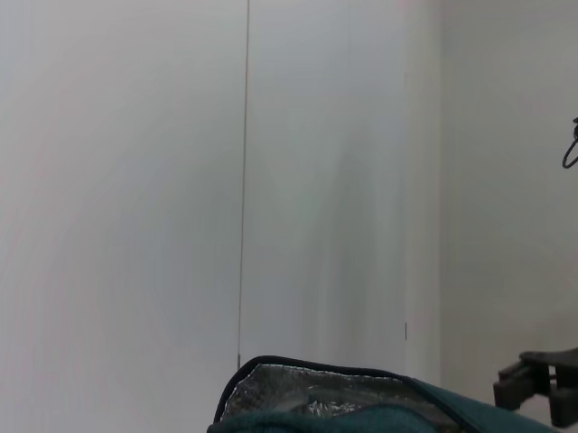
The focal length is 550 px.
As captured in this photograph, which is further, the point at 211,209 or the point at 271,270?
the point at 271,270

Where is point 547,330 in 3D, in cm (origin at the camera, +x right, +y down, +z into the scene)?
(77.1, 32.6, 162.0)

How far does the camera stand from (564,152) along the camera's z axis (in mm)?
1643

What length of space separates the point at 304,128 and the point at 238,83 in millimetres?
197

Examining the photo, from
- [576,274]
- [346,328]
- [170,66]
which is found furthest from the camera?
[576,274]

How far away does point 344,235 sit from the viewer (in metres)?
1.044

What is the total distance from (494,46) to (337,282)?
46.19 inches

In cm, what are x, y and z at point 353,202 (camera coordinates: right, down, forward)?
(13.9, -3.3, 108.6)

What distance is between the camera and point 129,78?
1.814 ft

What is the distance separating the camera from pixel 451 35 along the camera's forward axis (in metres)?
1.855

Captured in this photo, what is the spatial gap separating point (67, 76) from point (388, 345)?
3.241ft

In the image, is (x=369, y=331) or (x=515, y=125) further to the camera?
(x=515, y=125)

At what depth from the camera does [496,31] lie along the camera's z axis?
1.780 m

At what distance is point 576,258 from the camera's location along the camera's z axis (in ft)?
5.257

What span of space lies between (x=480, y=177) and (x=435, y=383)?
2.164 feet

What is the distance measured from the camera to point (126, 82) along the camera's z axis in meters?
0.549

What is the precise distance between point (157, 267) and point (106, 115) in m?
0.164

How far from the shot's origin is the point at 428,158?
65.29 inches

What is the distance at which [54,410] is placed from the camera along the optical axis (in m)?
0.468

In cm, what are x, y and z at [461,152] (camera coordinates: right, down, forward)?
(58.0, -21.9, 179.5)

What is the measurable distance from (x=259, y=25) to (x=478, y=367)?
1.341 metres

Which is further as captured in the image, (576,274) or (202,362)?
(576,274)

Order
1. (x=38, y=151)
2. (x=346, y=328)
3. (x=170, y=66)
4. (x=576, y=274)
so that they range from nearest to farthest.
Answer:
(x=38, y=151)
(x=170, y=66)
(x=346, y=328)
(x=576, y=274)
